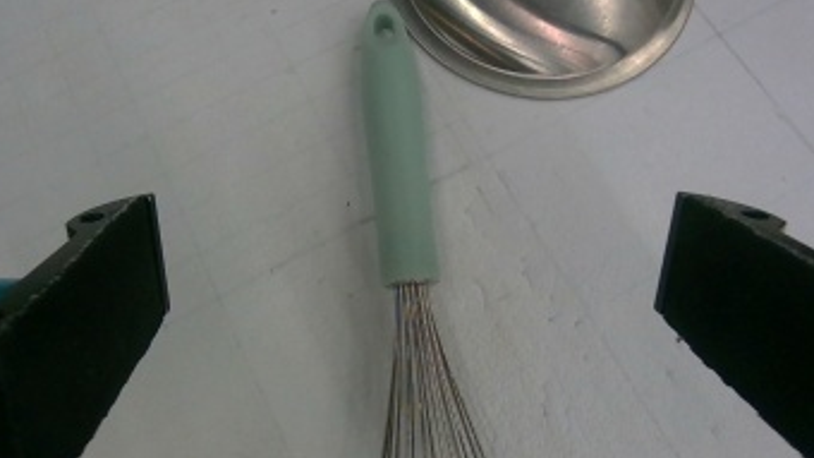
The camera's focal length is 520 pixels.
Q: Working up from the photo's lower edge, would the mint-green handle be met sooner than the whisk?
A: No
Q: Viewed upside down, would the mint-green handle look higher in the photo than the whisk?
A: No
